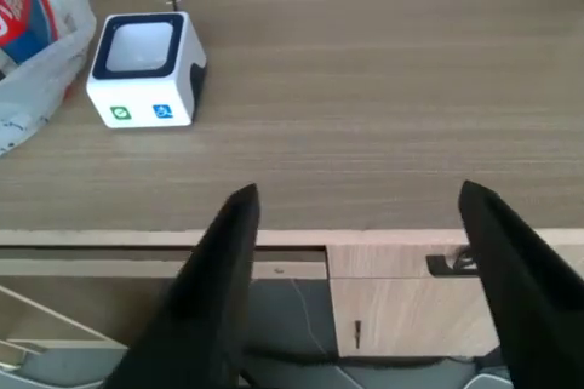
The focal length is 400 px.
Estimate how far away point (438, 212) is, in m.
0.380
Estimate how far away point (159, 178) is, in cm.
40.0
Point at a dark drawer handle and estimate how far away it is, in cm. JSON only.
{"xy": [453, 262], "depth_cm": 43.6}
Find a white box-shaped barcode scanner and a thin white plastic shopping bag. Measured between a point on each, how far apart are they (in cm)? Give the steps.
White box-shaped barcode scanner: pixel (144, 78), depth ≈ 39.5 cm
Thin white plastic shopping bag: pixel (0, 109), depth ≈ 39.5 cm
Difference across the image ≈ 14.9 cm
Depth difference = 39.5 - 39.5 = 0.0 cm
Total distance = √(difference across the image² + depth difference²) = √(14.9² + 0.0²) = 14.9 cm
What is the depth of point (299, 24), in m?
0.545
